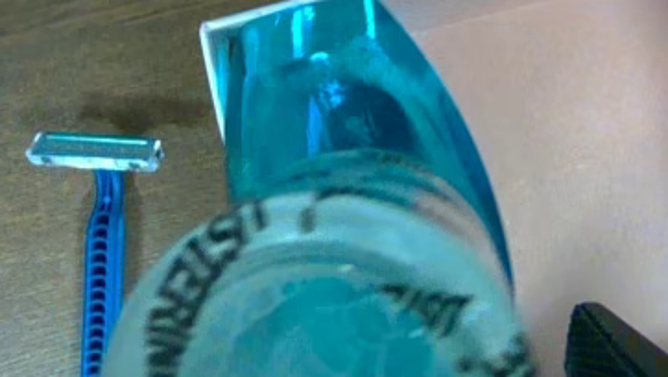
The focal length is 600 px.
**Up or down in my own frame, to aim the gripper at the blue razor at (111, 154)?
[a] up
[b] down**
[b]

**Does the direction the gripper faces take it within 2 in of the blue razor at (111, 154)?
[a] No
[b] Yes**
[a]

